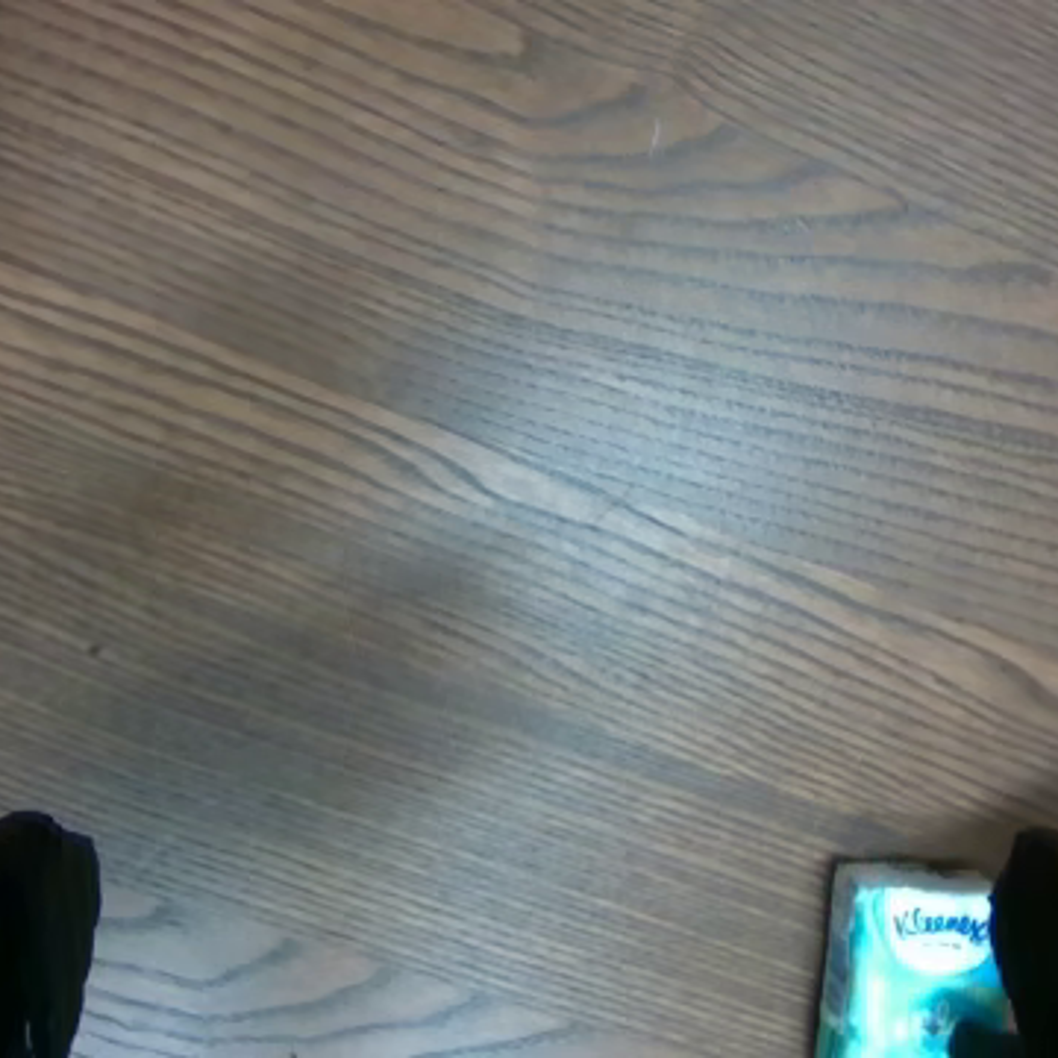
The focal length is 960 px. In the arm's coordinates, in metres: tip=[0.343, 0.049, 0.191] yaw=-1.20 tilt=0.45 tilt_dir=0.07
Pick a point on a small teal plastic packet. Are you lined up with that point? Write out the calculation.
Small teal plastic packet: at (915, 983)
Spot straight below the gripper: (441, 624)
Offset right in the image ≈ 0.143 m
Offset up in the image ≈ -0.107 m
Image right, in the arm's axes = (cos(yaw), sin(yaw)) = (cos(-1.20), sin(-1.20)) = (0.362, -0.932)
Image up, in the arm's axes = (-sin(yaw), cos(yaw)) = (0.932, 0.362)
Move = offset right × image right + offset up × image up = 0.143 × (0.362, -0.932) + (-0.107) × (0.932, 0.362) = (-0.048, -0.172) m
Goal = tip + move = (0.343, 0.049) + (-0.048, -0.172) = (0.295, -0.123) m
Length of the move = √((-0.048)² + (-0.172)²) = 0.179 m
Lined up (within 0.02 m)? 0.179 ≥ 0.02, so no
